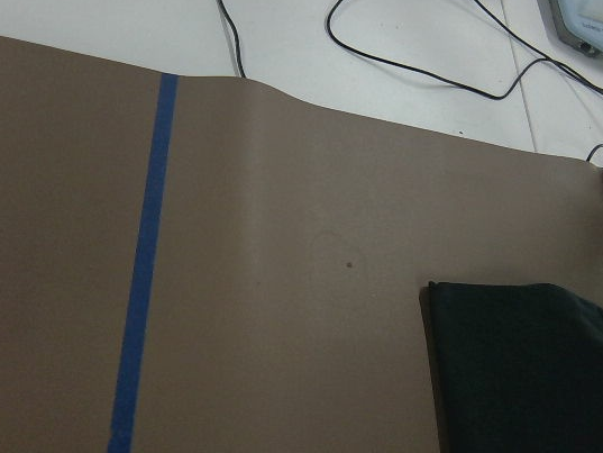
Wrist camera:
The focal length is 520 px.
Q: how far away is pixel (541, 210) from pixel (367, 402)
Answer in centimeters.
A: About 21.2 centimeters, straight-line.
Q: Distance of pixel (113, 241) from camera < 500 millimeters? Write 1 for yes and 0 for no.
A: 1
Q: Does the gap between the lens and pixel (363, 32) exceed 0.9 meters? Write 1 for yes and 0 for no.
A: 0
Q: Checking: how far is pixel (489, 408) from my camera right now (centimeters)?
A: Approximately 31.2 centimeters.
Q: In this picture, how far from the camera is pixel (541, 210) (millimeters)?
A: The depth is 397 millimeters.
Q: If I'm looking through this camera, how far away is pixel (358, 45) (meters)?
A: Roughly 0.552 meters from the viewpoint.
